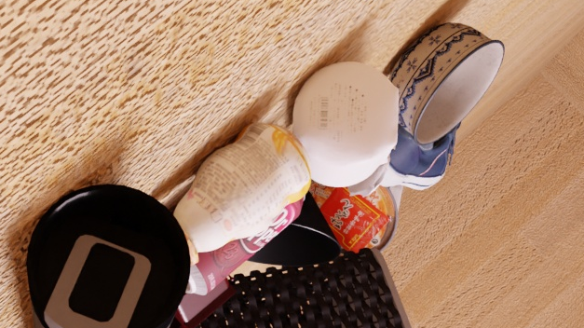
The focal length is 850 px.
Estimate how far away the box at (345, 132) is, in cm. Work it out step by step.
Opposite edges: (347, 61), (347, 187)
True span ~ 9.8 cm
Apparent span = 187 - 61 = 126 px
Distance from the camera = focal length * true span / apparent span = 850 * 9.8 / 126 = 66.1 cm
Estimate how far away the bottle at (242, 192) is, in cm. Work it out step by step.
Opposite edges: (183, 232), (301, 144)
True span ~ 9.9 cm
Apparent span = sqrt((301 - 183)**2 + (232 - 144)**2) = 147 px
Distance from the camera = focal length * true span / apparent span = 850 * 9.9 / 147 = 57.2 cm
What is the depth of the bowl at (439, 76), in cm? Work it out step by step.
Opposite edges: (501, 41), (417, 142)
True span ~ 12.4 cm
Apparent span = sqrt((501 - 417)**2 + (142 - 41)**2) = 131 px
Distance from the camera = focal length * true span / apparent span = 850 * 12.4 / 131 = 80.5 cm
